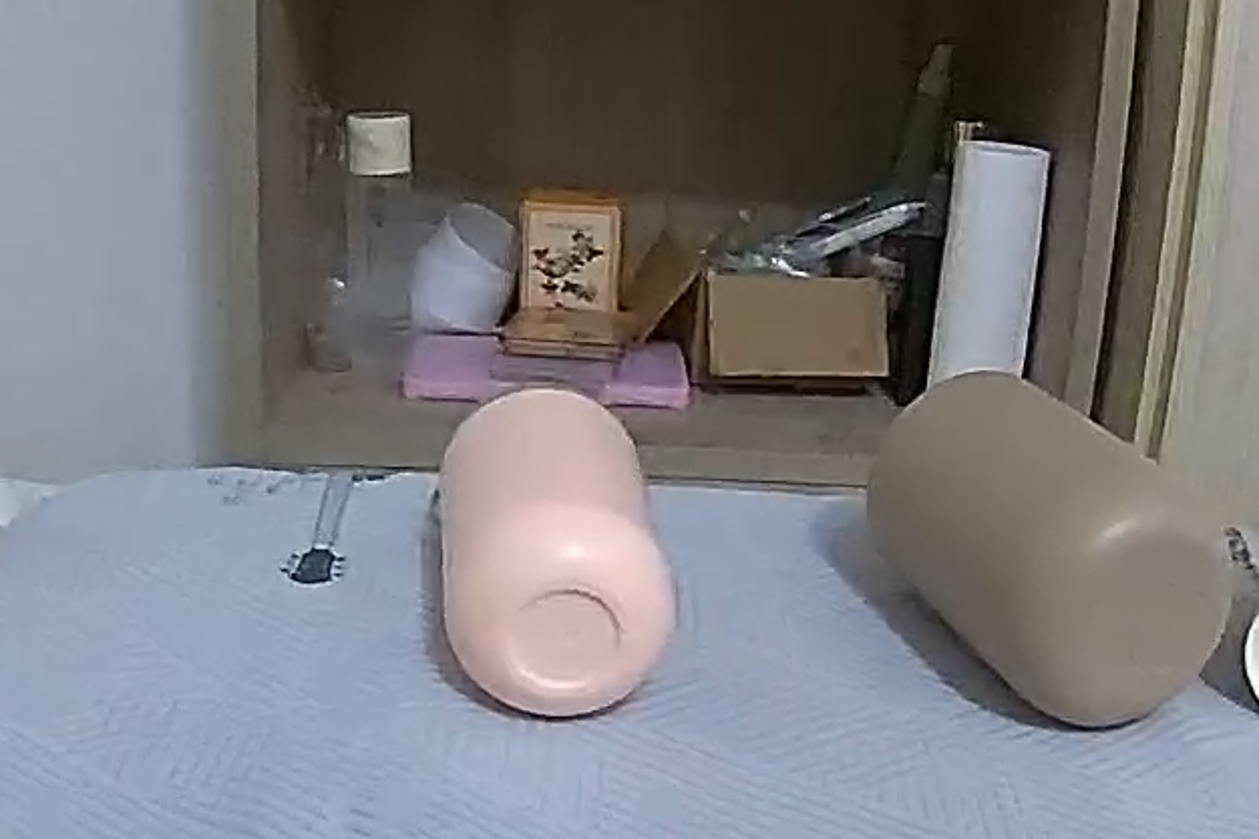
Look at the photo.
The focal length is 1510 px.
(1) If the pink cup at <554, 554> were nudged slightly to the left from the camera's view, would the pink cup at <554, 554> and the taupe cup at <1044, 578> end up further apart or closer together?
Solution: further apart
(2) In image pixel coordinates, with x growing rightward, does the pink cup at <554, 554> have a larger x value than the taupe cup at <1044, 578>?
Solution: no
